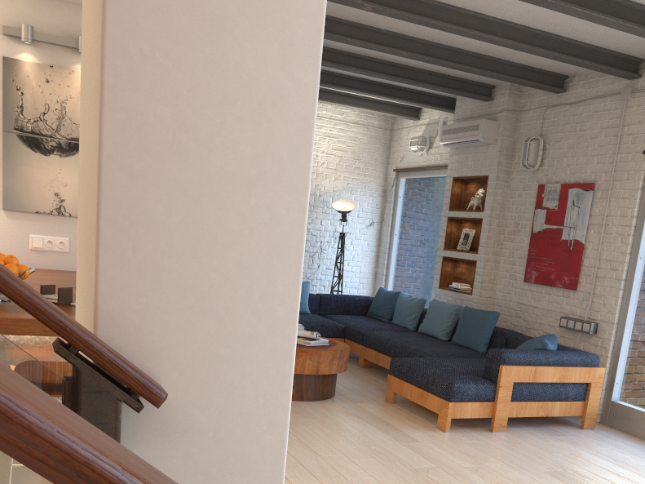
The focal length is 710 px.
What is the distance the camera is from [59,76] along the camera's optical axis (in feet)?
17.6

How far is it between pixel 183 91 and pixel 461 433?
4301 millimetres

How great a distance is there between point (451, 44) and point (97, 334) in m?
5.49

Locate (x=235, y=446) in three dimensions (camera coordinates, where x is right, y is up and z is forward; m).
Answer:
(-0.20, -0.47, 1.60)

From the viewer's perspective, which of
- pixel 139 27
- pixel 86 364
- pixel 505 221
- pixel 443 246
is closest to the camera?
pixel 86 364

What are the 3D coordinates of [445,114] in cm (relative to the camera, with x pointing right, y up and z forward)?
(148, 148, 891)

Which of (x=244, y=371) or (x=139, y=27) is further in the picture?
(x=244, y=371)

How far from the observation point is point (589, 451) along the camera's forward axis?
505 cm

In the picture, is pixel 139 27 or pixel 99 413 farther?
pixel 139 27

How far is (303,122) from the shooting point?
64.1 inches

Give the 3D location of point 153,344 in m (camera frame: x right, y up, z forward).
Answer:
(-0.36, -0.22, 1.52)

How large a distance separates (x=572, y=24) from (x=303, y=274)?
16.8 feet

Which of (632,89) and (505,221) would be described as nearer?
(632,89)

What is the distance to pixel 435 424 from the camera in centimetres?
543

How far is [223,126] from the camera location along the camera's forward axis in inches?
61.5

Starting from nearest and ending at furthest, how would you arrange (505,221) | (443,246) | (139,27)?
(139,27) → (505,221) → (443,246)

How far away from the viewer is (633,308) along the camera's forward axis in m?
5.95

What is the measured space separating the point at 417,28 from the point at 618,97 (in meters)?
1.85

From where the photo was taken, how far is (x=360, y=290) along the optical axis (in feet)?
33.1

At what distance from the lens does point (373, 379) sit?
7.04 meters

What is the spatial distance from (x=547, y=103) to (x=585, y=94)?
0.50 meters

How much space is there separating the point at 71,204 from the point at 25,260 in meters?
0.52

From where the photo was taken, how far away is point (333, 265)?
9907mm
